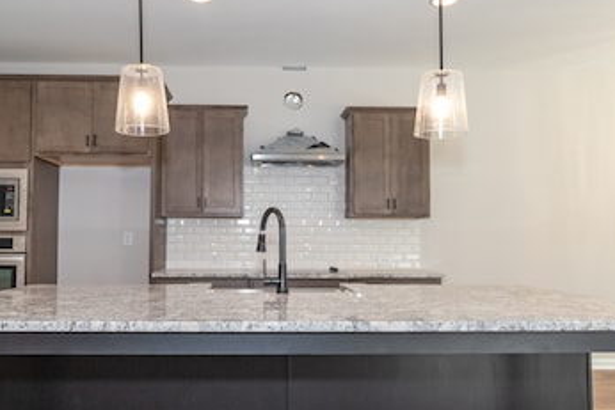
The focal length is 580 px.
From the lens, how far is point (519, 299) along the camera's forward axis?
2.22 meters

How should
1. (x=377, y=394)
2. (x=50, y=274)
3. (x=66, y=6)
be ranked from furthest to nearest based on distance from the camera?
(x=50, y=274)
(x=66, y=6)
(x=377, y=394)

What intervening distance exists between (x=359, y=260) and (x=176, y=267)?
1.55 metres

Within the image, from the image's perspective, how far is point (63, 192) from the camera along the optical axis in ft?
16.8

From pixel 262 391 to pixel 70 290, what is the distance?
93 cm

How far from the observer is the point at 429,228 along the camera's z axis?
5.05 metres

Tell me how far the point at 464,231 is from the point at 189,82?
270 centimetres

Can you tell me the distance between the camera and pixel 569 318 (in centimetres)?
172

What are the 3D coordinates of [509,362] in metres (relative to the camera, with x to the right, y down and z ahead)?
(0.79, 0.63, 2.31)

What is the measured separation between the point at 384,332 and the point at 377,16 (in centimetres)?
281

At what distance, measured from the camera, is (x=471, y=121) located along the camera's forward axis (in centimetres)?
517

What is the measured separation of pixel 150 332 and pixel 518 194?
4240 mm

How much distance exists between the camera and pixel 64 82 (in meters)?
4.21

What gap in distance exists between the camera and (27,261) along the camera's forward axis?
4035 millimetres

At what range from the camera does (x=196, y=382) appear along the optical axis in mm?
2175

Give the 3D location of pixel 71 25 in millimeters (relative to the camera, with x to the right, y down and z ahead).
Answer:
(-1633, -1238, 3928)

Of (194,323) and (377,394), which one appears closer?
(194,323)

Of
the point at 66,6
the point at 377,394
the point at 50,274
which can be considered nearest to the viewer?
the point at 377,394

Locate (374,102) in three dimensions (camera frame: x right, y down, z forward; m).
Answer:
(0.57, -0.89, 5.08)

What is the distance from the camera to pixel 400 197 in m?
4.67

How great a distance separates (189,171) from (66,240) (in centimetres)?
153

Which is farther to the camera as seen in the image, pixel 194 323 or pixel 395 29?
pixel 395 29

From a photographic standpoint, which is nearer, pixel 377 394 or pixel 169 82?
pixel 377 394
